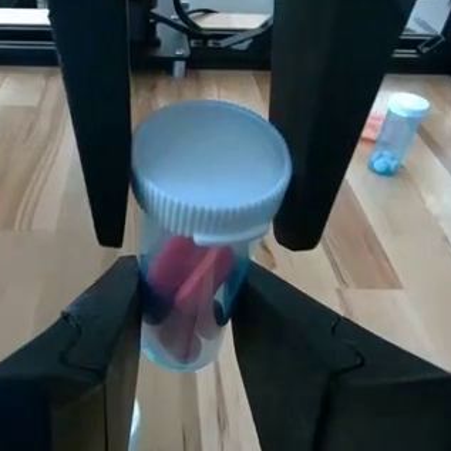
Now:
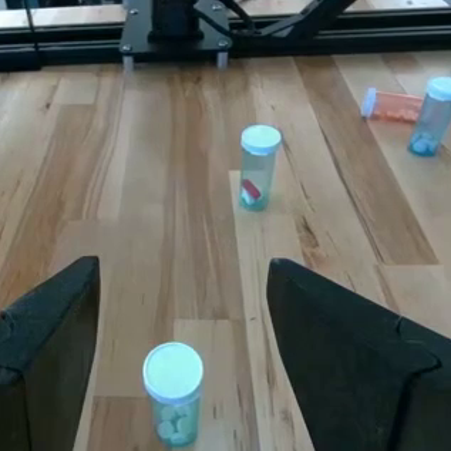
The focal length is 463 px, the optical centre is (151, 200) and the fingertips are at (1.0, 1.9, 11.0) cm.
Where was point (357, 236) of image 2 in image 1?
[318, 258]
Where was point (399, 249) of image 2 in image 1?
[361, 272]
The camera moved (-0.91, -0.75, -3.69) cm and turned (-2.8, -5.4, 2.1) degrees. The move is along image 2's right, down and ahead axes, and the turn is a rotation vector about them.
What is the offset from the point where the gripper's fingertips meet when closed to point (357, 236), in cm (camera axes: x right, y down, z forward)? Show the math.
Same point in image 1: (318, 258)
Lens distortion: small, but the point shifts too little to triangulate reliably
Estimated depth ≈ 32.5 cm
Right of the camera ≈ 14.6 cm
Down from the camera ≈ 2.6 cm
From the fingertips = (right, down, depth) - fingertips = (14.6, 2.6, 32.5) - (1.0, 1.9, 11.0) = (13.6, 0.7, 21.5) cm
Is that point where the fingertips would close? no
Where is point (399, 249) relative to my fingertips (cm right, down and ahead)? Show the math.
Same point in image 1: (361, 272)
Lens distortion: small
Corrected for the turn = (361, 272) rotated by (2.8, 5.4, -2.1) degrees = (417, 243)
Parallax in x = 417 - 399 = 18 px
Pixels from centre = 417 - 151 = 266 px
Depth = (focal length * move right - pixels from centre * move ahead) / parallax = (463 * (-0.91) - 266 * (-3.69)) / 18 = (-421.33 - (-981.54)) / 18 = 560.21 / 18 = 31.1 cm
Right of the camera ≈ 16.8 cm
Down from the camera ≈ 3.4 cm
From the fingertips = (right, down, depth) - fingertips = (16.8, 3.4, 31.1) - (1.0, 1.9, 11.0) = (15.8, 1.5, 20.1) cm
Is that point where the fingertips would close? no
